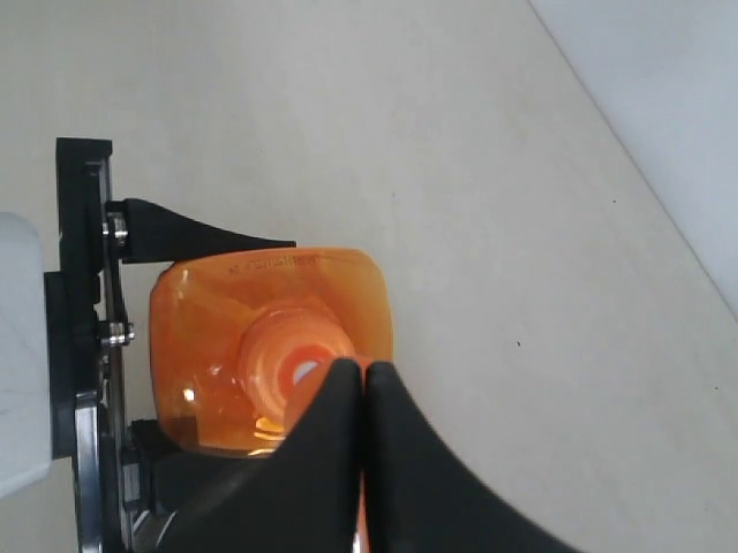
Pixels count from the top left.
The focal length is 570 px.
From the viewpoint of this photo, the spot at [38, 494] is 348 mm away.
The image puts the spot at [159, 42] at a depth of 520 mm.
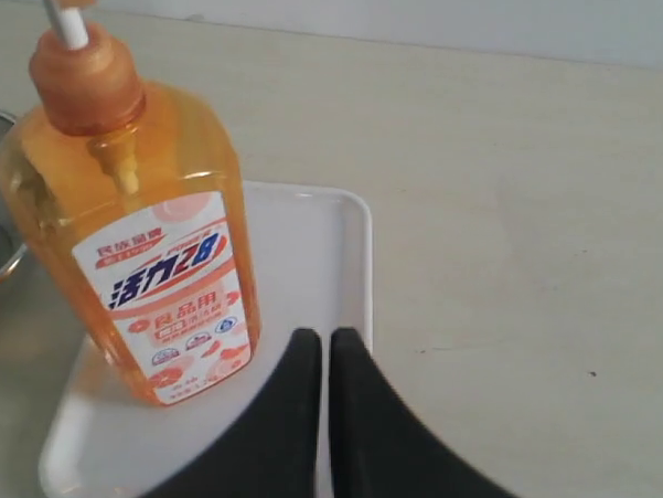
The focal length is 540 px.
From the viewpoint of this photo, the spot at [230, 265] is 279 mm away.
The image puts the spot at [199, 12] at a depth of 659 mm.
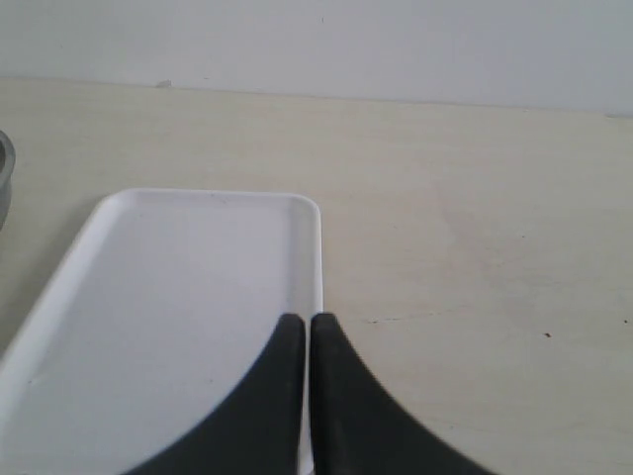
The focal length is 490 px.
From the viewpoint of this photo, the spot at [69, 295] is 368 mm away.
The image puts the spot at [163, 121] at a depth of 616 mm.
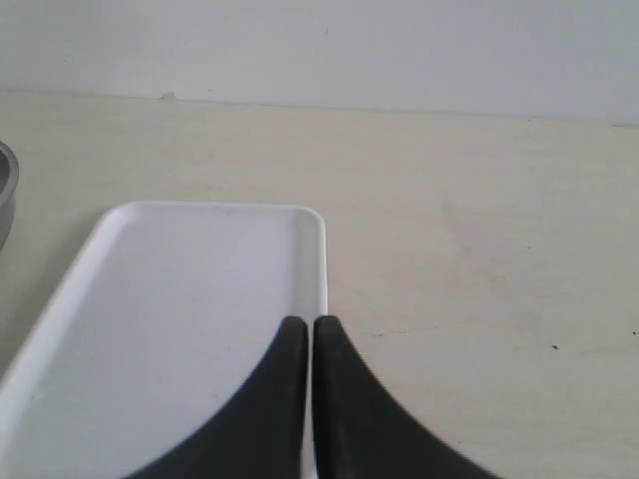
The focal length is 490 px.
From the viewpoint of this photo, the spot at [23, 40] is 666 mm away.
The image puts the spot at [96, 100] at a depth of 699 mm.
